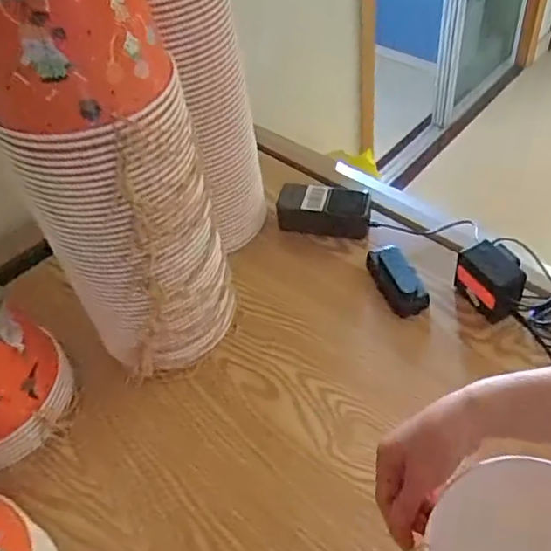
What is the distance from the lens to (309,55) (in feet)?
6.22

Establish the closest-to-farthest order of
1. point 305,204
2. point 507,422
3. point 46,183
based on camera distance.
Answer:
point 507,422 < point 46,183 < point 305,204

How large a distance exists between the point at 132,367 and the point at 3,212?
0.30 meters

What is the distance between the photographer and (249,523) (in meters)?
0.60

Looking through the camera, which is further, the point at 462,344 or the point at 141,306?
the point at 462,344

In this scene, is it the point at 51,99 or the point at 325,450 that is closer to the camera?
the point at 51,99

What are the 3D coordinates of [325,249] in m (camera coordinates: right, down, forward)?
(0.071, -0.037, 0.815)

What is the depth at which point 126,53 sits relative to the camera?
458mm

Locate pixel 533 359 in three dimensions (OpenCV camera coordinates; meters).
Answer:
(0.310, 0.102, 0.680)

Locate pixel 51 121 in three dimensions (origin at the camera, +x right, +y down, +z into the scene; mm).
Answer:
(-168, -118, 463)

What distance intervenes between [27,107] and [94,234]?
0.456 ft

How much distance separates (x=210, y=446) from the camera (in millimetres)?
652

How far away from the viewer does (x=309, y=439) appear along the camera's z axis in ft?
2.12

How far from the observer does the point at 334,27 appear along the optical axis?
1759mm

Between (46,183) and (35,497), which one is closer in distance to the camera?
(46,183)

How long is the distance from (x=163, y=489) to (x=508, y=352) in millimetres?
413

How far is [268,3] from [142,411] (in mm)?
1341

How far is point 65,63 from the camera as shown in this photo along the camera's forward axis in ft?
1.43

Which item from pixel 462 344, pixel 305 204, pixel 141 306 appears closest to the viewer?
pixel 141 306

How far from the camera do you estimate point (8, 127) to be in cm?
48.6

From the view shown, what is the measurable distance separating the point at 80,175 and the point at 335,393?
35.8 cm

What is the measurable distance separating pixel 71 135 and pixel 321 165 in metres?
0.55

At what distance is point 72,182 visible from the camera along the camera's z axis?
20.59 inches
